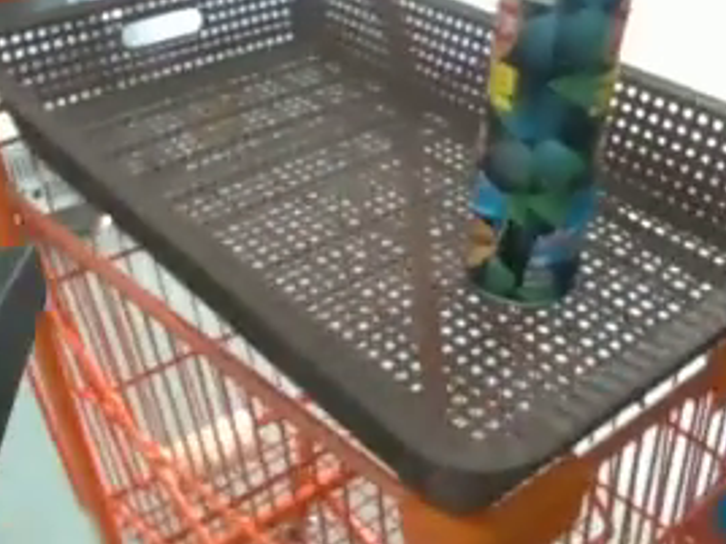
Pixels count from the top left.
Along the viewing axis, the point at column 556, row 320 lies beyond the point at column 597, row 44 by 8.9 centimetres.
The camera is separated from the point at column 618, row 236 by 58.3 centimetres.
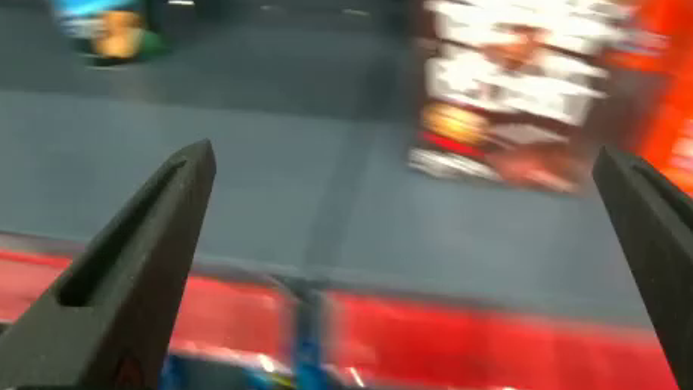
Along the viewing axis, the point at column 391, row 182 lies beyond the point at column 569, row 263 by 4.1 centimetres.
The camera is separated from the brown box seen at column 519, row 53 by 21.3 centimetres.
